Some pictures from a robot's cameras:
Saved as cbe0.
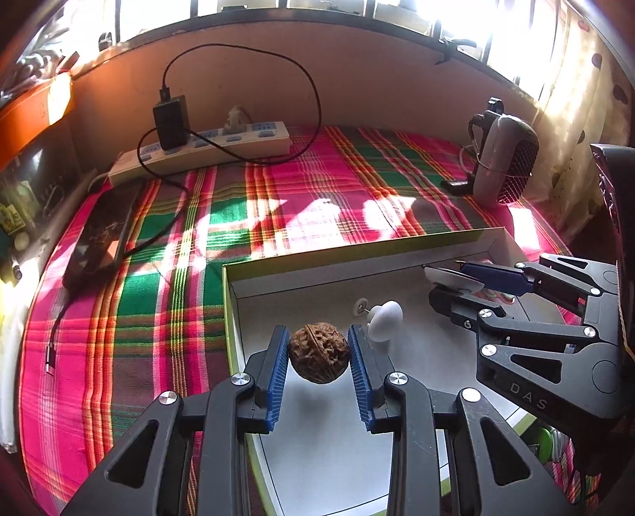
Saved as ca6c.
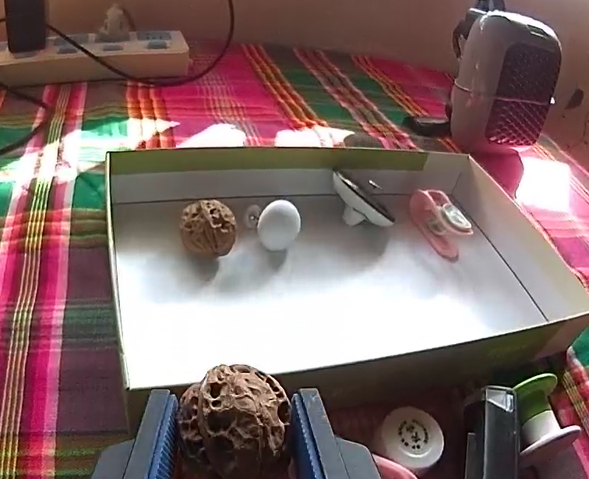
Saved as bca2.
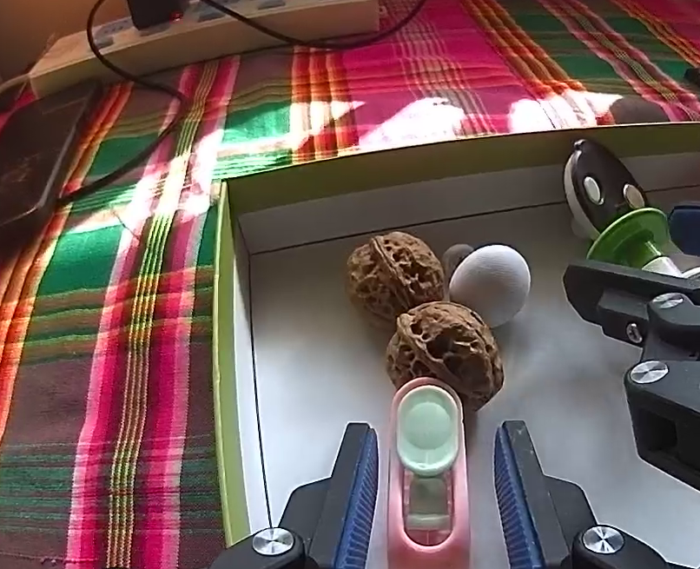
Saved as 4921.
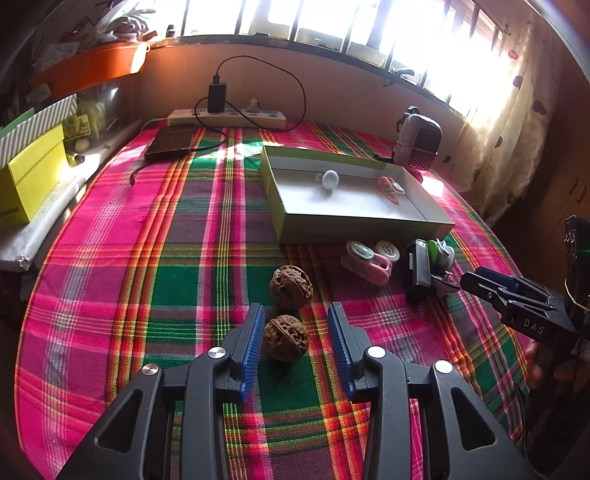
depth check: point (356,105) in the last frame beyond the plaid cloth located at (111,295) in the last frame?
Yes.
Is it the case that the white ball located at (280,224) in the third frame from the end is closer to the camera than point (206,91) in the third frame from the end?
Yes.
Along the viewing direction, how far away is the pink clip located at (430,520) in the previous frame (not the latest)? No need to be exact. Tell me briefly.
Somewhere near 11 centimeters.
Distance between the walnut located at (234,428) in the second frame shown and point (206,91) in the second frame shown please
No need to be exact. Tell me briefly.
~35 centimeters
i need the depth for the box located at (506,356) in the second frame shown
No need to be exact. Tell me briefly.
Roughly 21 centimeters.
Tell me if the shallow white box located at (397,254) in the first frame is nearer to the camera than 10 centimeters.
No.
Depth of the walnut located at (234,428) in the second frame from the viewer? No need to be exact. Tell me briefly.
About 10 centimeters from the camera.
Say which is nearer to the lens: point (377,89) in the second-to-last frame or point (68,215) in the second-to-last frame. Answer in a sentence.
Point (68,215) in the second-to-last frame is in front.
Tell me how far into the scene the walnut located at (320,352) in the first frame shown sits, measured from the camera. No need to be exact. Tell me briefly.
Somewhere near 10 centimeters.
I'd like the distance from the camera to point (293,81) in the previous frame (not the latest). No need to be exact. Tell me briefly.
Around 29 centimeters.
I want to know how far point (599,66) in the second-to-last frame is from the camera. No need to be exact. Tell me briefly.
Depth: 29 centimeters.
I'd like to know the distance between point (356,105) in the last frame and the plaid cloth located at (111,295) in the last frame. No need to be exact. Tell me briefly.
68 centimeters
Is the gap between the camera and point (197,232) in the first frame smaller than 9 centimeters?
No.
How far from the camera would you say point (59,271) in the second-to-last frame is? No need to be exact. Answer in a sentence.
It's roughly 21 centimeters from the lens.
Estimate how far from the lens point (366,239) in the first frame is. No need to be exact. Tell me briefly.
Somewhere near 20 centimeters.
